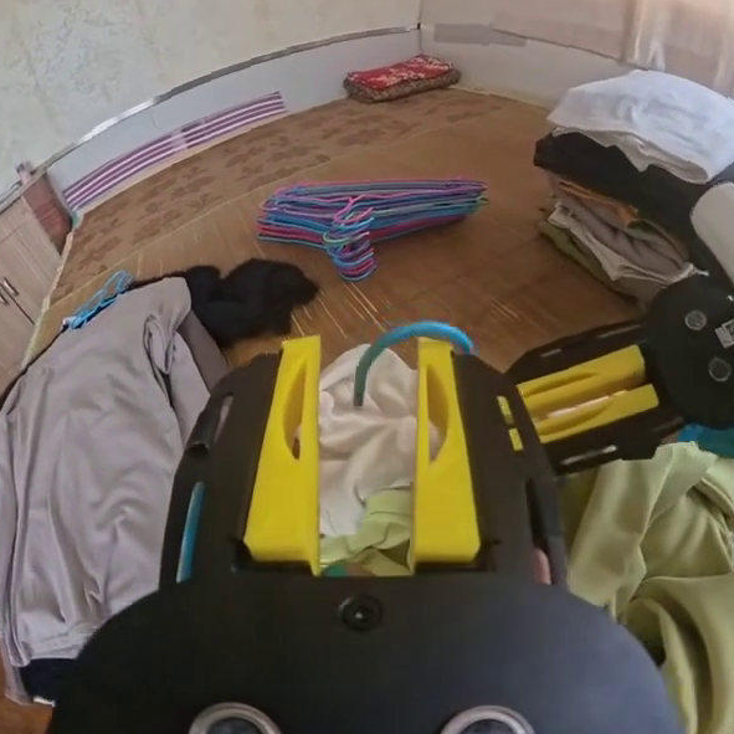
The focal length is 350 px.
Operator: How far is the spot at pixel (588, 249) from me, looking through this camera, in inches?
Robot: It's 19.4 in away.
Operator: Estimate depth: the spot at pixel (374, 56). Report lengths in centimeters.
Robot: 149.7 cm from the camera.
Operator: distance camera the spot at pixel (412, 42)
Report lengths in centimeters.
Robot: Close to 151.0 cm.
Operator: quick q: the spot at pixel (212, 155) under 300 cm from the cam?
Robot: yes
